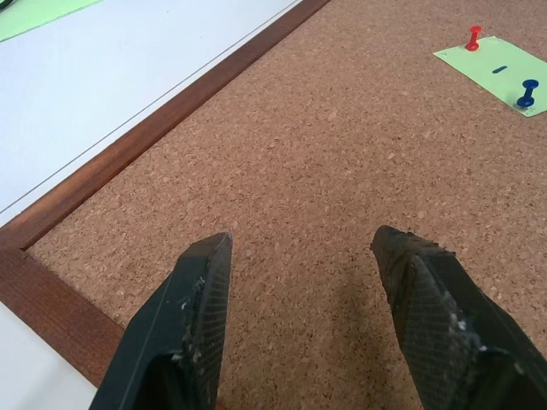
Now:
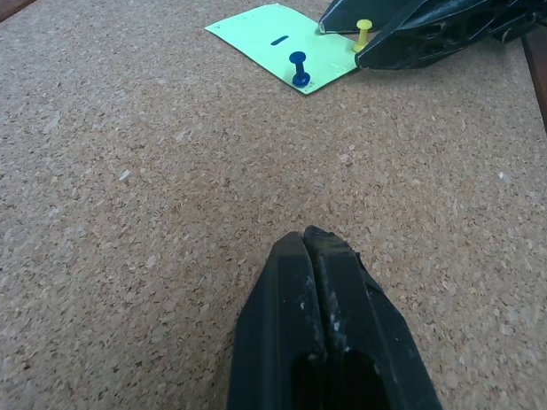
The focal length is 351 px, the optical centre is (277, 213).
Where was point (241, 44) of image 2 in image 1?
[465, 69]
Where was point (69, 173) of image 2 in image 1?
[351, 149]
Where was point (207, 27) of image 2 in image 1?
[434, 53]
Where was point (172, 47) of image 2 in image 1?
[408, 67]
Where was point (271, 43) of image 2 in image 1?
[492, 71]
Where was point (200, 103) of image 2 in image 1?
[438, 112]
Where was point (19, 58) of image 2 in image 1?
[299, 67]
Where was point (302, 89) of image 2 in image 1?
[523, 111]
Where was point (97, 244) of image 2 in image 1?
[381, 198]
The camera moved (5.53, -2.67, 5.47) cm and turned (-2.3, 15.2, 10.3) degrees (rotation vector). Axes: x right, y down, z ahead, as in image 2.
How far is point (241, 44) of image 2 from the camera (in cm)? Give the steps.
Match in image 1: (465, 69)
Lens distortion: small
With the camera's turn undone = (465, 69) rotated by (2.3, -15.2, -10.3) degrees = (334, 45)
Disparity in x = 334 − 241 = 93 px
Pixels from centre = 334 − 277 = 57 px
Depth = (focal length × move right − pixels from centre × move ahead) ÷ disparity = (351 × 5.53 − 57 × 5.47) ÷ 93 = (1941.03 − 311.79) ÷ 93 = 1629.24 ÷ 93 = 17.5 cm
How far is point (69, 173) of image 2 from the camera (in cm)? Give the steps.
Match in image 1: (351, 149)
Lens distortion: small
With the camera's turn undone = (351, 149) rotated by (2.3, -15.2, -10.3) degrees = (244, 132)
Disparity in x = 244 − 69 = 175 px
Pixels from centre = 244 − 277 = -33 px
Depth = (focal length × move right − pixels from centre × move ahead) ÷ disparity = (351 × 5.53 − (-33) × 5.47) ÷ 175 = (1941.03 − (-180.51)) ÷ 175 = 2121.54 ÷ 175 = 12.1 cm
